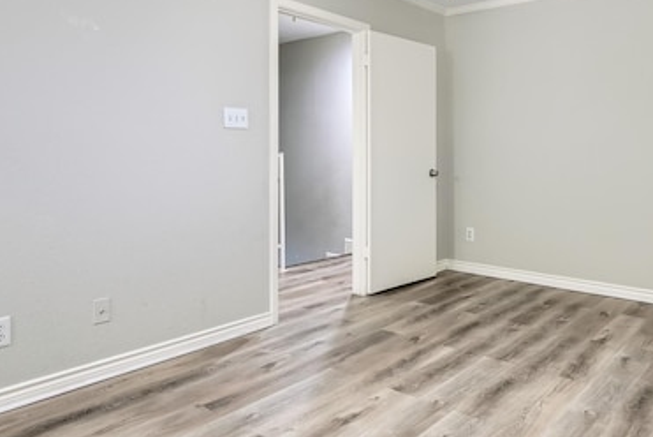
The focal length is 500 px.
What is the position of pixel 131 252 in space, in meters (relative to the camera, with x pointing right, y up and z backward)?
(-0.94, -0.15, -2.75)

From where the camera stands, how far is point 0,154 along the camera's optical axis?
2336 mm

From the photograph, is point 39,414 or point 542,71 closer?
point 39,414

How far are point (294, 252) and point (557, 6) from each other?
420 cm

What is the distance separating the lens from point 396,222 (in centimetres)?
401

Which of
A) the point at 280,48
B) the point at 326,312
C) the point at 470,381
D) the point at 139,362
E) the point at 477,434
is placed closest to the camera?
the point at 477,434

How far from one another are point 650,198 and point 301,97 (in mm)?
4104

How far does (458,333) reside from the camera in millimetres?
3000

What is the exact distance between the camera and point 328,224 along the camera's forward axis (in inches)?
237

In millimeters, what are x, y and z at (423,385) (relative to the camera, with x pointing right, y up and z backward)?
(467, -771, -2392)

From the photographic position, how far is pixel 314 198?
6.17 metres

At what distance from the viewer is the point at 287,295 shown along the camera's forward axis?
13.2 feet

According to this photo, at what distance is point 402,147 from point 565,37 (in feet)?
5.11

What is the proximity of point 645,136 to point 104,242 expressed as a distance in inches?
135

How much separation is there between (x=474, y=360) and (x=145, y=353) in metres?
1.69

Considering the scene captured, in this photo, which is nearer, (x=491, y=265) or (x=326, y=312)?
(x=326, y=312)

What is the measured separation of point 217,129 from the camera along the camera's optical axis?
9.81ft

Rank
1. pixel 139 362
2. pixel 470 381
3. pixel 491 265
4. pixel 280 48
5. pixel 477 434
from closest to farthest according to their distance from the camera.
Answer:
pixel 477 434
pixel 470 381
pixel 139 362
pixel 491 265
pixel 280 48

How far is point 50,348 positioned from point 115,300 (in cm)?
31

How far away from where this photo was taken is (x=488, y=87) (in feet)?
13.5

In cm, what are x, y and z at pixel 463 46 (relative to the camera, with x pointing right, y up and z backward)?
(124, 155, -426)

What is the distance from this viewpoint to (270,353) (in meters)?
2.92

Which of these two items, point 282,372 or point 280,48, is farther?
point 280,48
